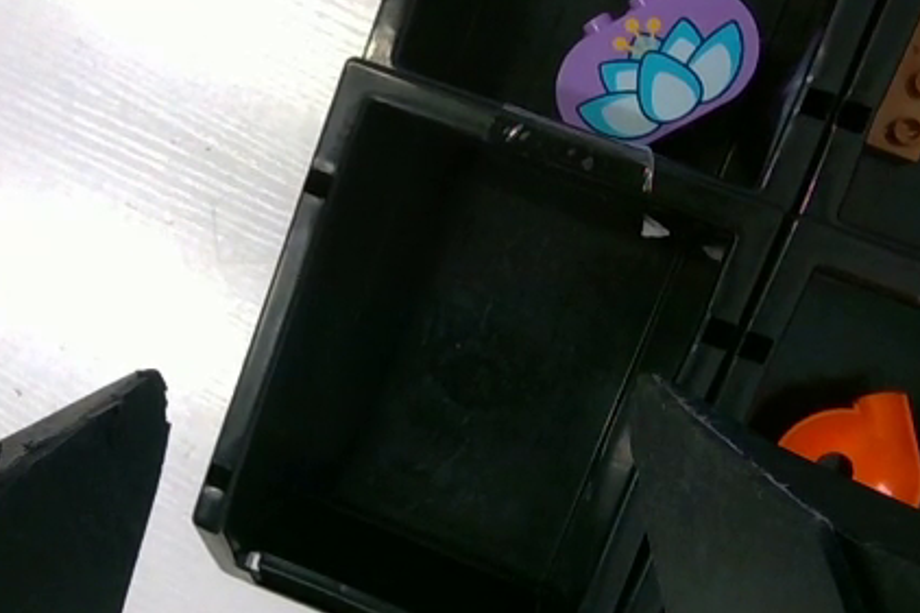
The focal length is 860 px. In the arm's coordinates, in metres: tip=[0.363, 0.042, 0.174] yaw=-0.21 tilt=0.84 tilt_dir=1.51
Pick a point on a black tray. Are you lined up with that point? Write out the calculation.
Black tray: at (474, 378)
Spot straight below the gripper: (488, 317)
Offset right in the picture ≈ -0.004 m
Offset up in the picture ≈ -0.022 m
Picture right, in the arm's axes = (cos(yaw), sin(yaw)) = (cos(-0.21), sin(-0.21)) = (0.978, -0.208)
Picture up, in the arm's axes = (-sin(yaw), cos(yaw)) = (0.208, 0.978)
Move = offset right × picture right + offset up × picture up = -0.004 × (0.978, -0.208) + (-0.022) × (0.208, 0.978) = (-0.008, -0.021) m
Goal = tip + move = (0.363, 0.042) + (-0.008, -0.021) = (0.355, 0.021) m
Length of the move = √((-0.008)² + (-0.021)²) = 0.022 m
Lined up (within 0.02 m)? 0.022 ≥ 0.02, so no
